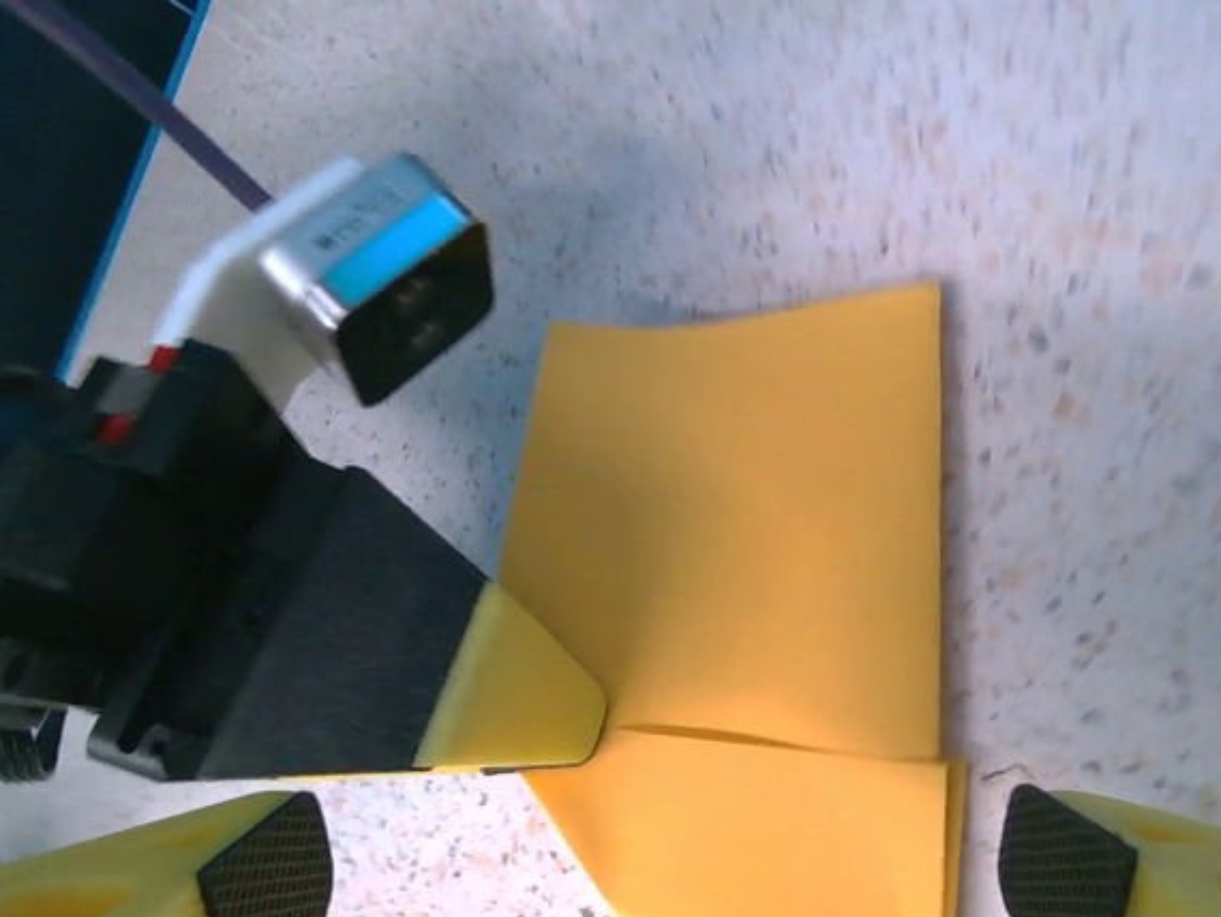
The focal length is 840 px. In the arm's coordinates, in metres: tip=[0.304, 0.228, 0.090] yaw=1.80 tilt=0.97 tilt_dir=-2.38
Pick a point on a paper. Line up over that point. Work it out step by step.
Paper: at (725, 534)
Going straight down, the gripper lands at: (917, 824)
Offset right in the image ≈ -0.036 m
Offset up in the image ≈ 0.061 m
Image right, in the arm's axes = (cos(yaw), sin(yaw)) = (cos(1.80), sin(1.80)) = (-0.227, 0.974)
Image up, in the arm's axes = (-sin(yaw), cos(yaw)) = (-0.974, -0.227)
Move = offset right · image right + offset up · image up = -0.036 · (-0.227, 0.974) + 0.061 · (-0.974, -0.227) = (-0.051, -0.049) m
Goal = tip + move = (0.304, 0.228) + (-0.051, -0.049) = (0.253, 0.179) m
Length of the move = √((-0.051)² + (-0.049)²) = 0.071 m
Lined up before the move (within 0.02 m)? 0.071 ≥ 0.02, so no
